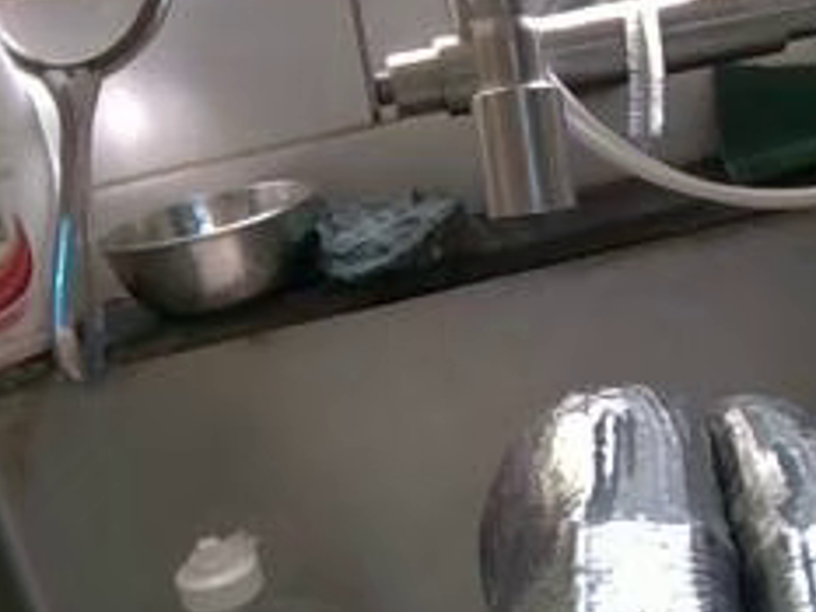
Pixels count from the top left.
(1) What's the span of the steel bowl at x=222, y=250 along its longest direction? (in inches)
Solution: 3.0 in
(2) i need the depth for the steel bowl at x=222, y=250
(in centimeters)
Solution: 51.7 cm
